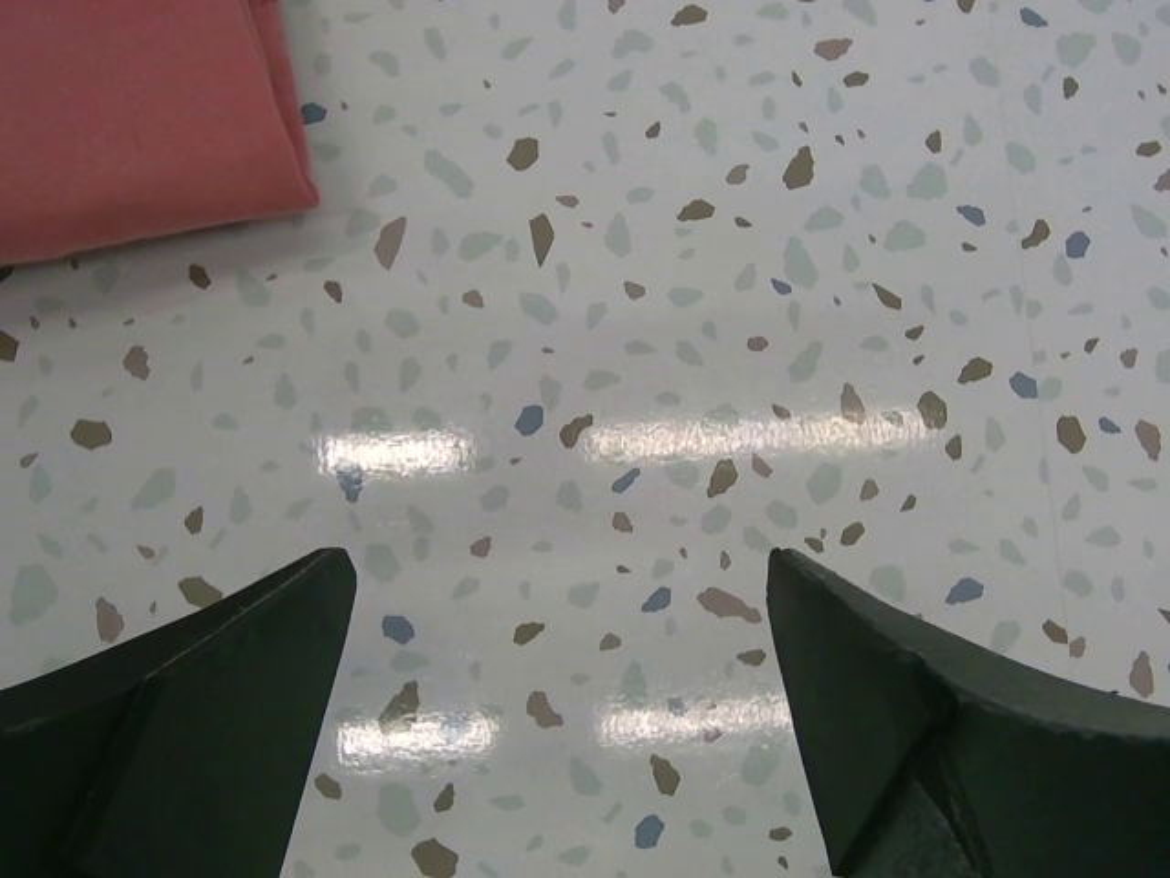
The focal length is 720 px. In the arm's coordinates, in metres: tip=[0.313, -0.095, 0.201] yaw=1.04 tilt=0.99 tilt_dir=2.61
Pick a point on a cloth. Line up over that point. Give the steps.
Cloth: at (152, 114)
Spot straight below the gripper: (566, 556)
Offset right in the image: about -0.162 m
Offset up in the image: about 0.168 m
Image right, in the arm's axes = (cos(yaw), sin(yaw)) = (cos(1.04), sin(1.04)) = (0.506, 0.862)
Image up, in the arm's axes = (-sin(yaw), cos(yaw)) = (-0.862, 0.506)
Move = offset right * image right + offset up * image up = -0.162 * (0.506, 0.862) + 0.168 * (-0.862, 0.506) = (-0.227, -0.055) m
New position = tip + move = (0.313, -0.095) + (-0.227, -0.055) = (0.086, -0.150) m
Length of the move = sqrt((-0.227)^2 + (-0.055)^2) = 0.234 m
Lined up already (within 0.02 m)? 0.234 >= 0.02, so no
